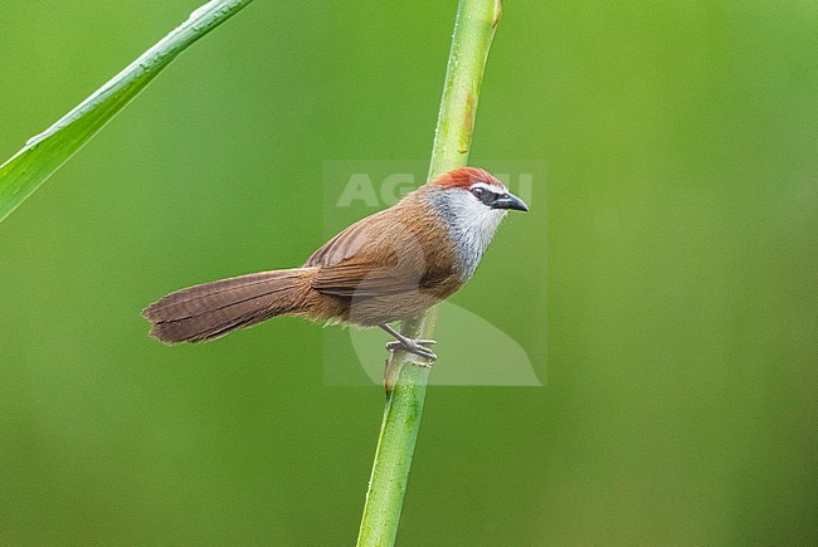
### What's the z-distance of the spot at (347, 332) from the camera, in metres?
0.60 metres

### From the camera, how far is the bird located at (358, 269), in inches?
23 inches

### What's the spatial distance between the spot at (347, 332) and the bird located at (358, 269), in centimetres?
4 centimetres

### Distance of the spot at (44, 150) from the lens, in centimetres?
46 centimetres

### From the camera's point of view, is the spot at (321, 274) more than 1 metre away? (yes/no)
No

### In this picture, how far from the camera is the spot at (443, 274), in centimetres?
53 centimetres

